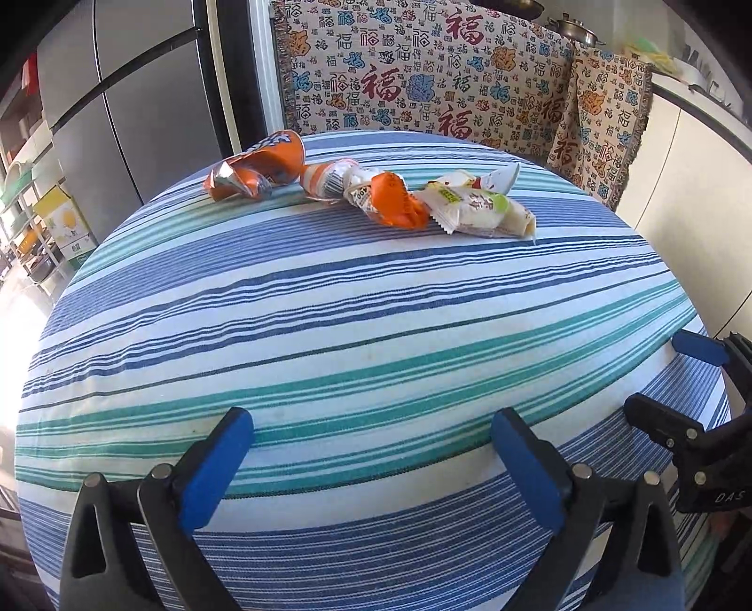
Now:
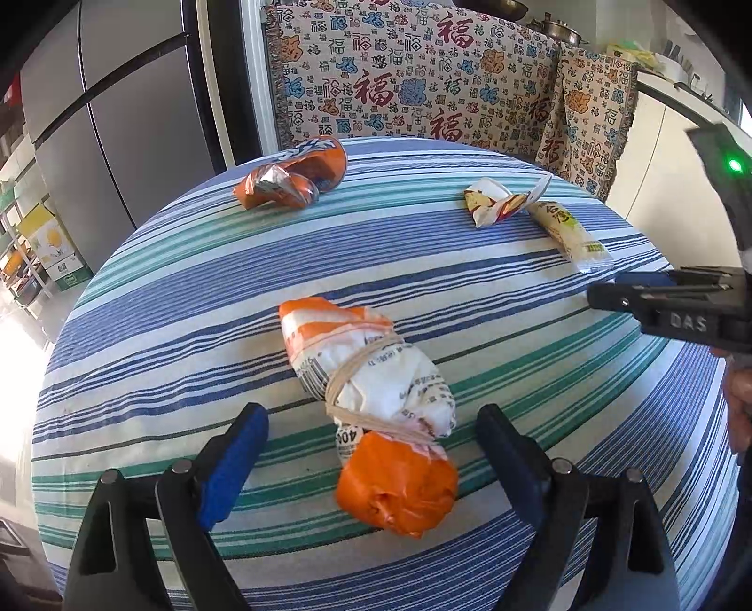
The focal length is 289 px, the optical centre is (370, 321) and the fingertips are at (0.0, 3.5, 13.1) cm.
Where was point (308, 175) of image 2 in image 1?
[264, 168]
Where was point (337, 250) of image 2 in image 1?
[274, 239]
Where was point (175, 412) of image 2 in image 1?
[118, 374]
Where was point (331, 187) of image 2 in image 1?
[290, 180]
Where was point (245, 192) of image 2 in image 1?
[210, 186]
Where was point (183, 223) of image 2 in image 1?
[162, 214]
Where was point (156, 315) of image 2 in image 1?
[123, 294]
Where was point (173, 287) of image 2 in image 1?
[140, 271]
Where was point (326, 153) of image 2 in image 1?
[277, 148]
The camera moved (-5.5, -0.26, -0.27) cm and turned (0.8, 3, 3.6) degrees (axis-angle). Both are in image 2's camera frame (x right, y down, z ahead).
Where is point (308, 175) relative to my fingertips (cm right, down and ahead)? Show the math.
Match in image 1: (264, 168)
Lens distortion: too large to triangulate
Depth ≈ 18.6 cm
Right of the camera ≈ -4.5 cm
Down from the camera ≈ -10.6 cm
Offset = (right, down, depth) − fingertips = (-4.5, -10.6, 18.6) − (0.0, 3.5, 13.1) = (-4.5, -14.1, 5.5) cm
Between the fingers? no
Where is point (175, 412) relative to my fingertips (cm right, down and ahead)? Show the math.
Match in image 1: (118, 374)
Lens distortion: too large to triangulate
Depth ≈ 11.1 cm
Right of the camera ≈ -9.4 cm
Down from the camera ≈ 4.4 cm
Offset = (right, down, depth) − fingertips = (-9.4, 4.4, 11.1) − (0.0, 3.5, 13.1) = (-9.4, 0.9, -2.0) cm
Between the fingers? no
